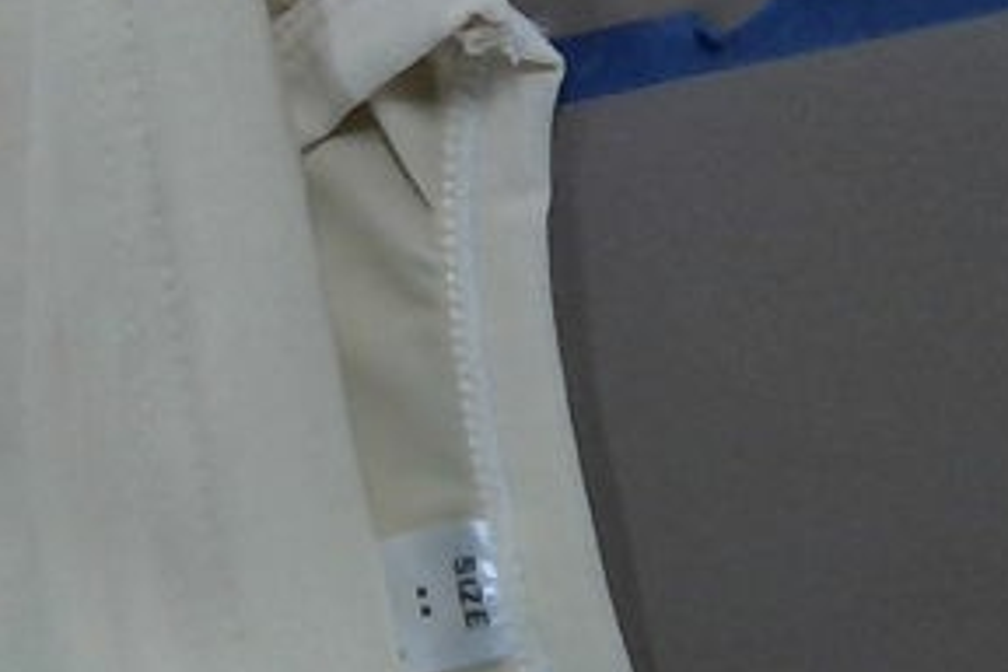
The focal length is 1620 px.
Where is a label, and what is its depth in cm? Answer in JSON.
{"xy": [442, 579], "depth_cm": 23.0}
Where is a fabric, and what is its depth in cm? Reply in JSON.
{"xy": [22, 96], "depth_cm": 24.5}
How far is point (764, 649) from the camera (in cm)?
22.5
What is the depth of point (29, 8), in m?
0.245
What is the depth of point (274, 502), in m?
0.226
